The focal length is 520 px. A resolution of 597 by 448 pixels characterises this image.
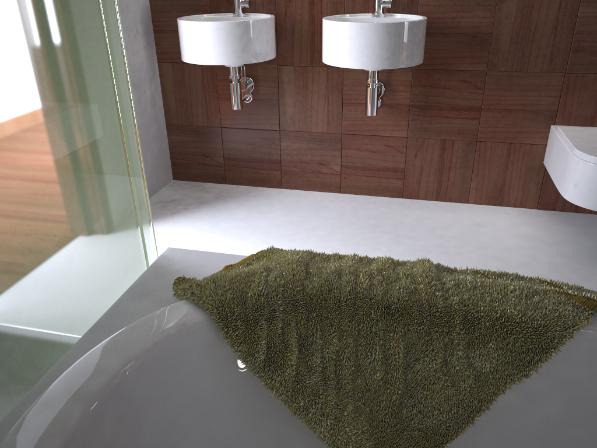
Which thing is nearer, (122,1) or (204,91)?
(122,1)

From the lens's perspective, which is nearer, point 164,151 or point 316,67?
point 316,67

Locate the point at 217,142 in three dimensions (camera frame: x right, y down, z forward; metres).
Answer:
(-0.42, -0.43, 2.72)

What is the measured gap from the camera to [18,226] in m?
0.80

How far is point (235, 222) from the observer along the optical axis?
2.39 metres

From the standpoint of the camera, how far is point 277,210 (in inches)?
98.5

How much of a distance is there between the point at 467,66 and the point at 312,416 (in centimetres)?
181

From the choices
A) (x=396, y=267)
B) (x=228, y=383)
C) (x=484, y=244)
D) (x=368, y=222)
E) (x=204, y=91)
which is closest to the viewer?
(x=228, y=383)

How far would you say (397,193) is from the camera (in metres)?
2.60

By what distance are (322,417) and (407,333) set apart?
0.23 m

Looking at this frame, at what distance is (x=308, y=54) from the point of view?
241cm

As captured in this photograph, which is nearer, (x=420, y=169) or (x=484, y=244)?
(x=484, y=244)

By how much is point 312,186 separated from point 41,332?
1934 millimetres

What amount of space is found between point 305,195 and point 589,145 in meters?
1.29

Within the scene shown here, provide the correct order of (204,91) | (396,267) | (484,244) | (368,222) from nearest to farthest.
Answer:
(396,267), (484,244), (368,222), (204,91)

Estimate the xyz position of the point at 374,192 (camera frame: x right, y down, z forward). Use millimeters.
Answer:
(387, -159, 2629)

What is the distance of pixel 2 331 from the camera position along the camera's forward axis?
78 centimetres

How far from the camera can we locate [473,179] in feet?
8.12

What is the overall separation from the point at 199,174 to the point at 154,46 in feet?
2.25

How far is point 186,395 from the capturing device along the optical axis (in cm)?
94

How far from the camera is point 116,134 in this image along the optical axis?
1027 millimetres

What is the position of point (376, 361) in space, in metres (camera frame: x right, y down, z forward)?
(0.15, 0.26, 0.97)

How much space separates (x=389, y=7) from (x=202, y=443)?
1.94m
